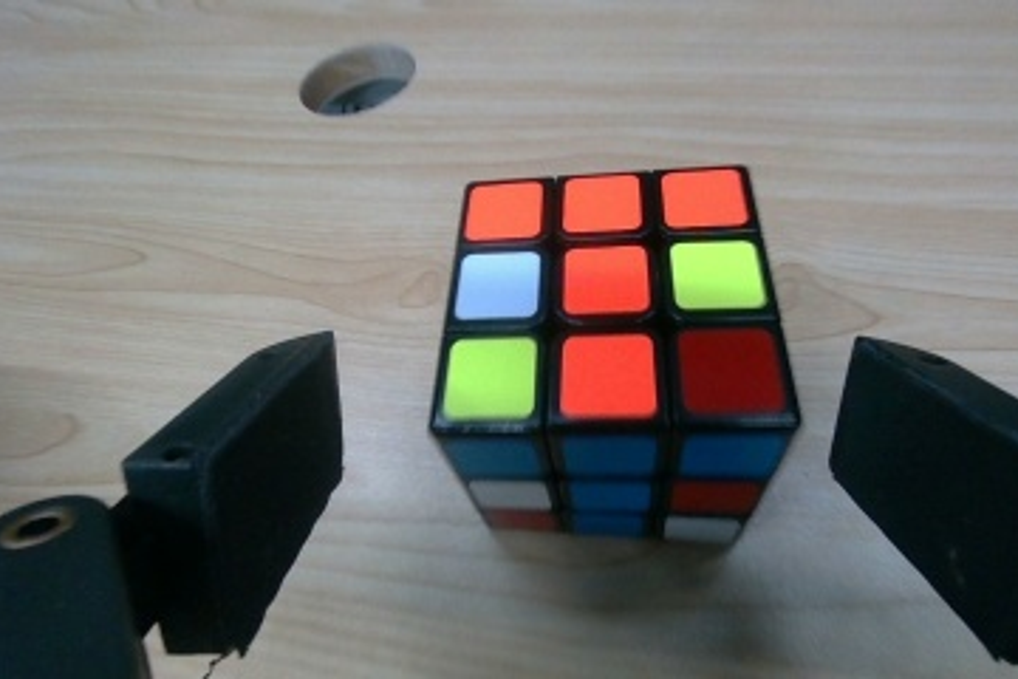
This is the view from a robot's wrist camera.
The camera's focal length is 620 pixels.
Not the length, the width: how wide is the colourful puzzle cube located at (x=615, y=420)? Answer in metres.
0.055 metres
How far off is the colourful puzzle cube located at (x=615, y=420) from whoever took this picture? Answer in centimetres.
9.3 centimetres
